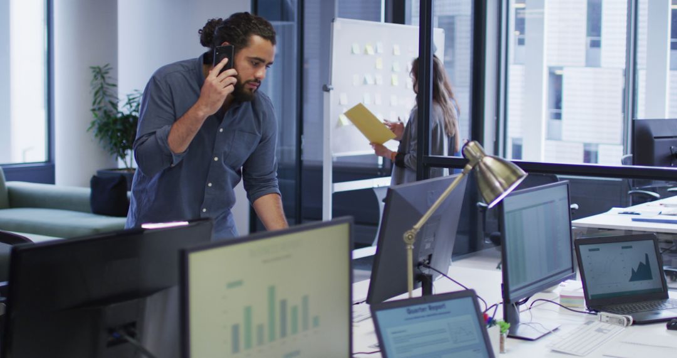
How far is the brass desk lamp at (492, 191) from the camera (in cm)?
171.2
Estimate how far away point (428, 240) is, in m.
2.002
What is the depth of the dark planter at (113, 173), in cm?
649.2
